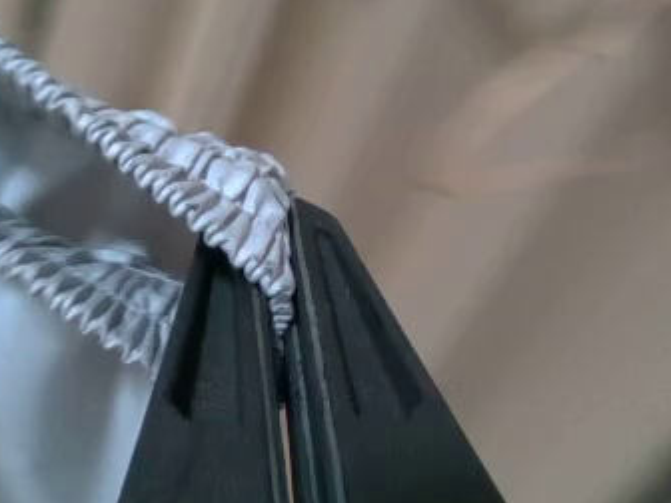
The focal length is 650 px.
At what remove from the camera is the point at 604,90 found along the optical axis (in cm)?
57.9

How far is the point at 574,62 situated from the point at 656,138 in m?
0.089

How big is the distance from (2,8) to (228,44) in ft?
1.129

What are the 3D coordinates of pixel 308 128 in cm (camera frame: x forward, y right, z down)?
(68.0, -2.9, -12.7)

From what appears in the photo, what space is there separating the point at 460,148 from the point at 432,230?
0.089 metres

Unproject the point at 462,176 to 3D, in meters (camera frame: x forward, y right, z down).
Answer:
(0.639, 0.115, -0.070)

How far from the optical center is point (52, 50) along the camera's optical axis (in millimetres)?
738

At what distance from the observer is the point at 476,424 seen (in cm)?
73.5

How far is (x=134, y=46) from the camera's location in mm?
695

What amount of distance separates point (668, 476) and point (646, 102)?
0.344 metres

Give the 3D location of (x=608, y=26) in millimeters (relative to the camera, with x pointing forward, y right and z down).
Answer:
(564, 215, -180)

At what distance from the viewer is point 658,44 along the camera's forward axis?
55.5 cm

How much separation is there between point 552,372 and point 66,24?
0.641 metres

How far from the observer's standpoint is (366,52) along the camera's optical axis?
62.4 cm

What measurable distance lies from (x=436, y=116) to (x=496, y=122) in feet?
0.174

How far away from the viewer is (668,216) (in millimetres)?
594

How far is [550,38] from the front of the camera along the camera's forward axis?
57.7cm

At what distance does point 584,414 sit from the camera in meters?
0.680
